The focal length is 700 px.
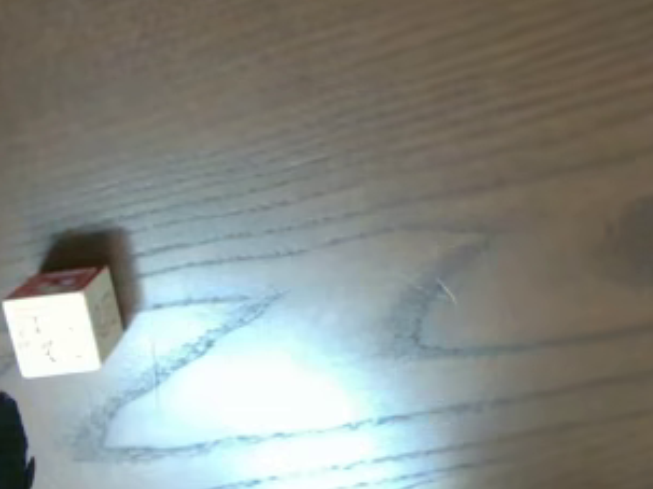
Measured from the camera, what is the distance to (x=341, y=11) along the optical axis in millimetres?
246

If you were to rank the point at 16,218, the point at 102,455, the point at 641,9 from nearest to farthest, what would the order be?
the point at 641,9 → the point at 16,218 → the point at 102,455

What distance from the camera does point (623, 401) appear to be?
0.29 metres

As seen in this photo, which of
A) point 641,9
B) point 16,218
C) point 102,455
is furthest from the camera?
point 102,455

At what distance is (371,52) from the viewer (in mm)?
250

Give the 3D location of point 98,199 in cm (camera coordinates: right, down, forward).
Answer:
(-8.7, -1.8, 27.1)

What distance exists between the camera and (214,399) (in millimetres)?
294

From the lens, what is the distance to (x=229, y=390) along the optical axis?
0.959 feet

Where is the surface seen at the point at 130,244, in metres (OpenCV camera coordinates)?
(-0.076, 0.000, 0.276)

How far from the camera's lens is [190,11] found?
0.817ft

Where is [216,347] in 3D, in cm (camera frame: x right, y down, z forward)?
(-4.4, 4.1, 28.7)

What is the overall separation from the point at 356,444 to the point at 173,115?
0.502 feet

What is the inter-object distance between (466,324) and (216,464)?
120mm

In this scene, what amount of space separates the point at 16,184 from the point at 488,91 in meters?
0.18

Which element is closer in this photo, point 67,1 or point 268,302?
point 67,1

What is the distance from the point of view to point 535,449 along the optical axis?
0.29m

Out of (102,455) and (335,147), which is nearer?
(335,147)

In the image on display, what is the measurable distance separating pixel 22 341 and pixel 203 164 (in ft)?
0.29

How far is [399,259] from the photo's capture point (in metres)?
0.27

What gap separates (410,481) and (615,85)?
0.18 metres

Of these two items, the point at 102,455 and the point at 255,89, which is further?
the point at 102,455

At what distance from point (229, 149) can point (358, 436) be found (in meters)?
0.13

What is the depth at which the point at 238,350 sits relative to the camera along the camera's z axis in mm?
287
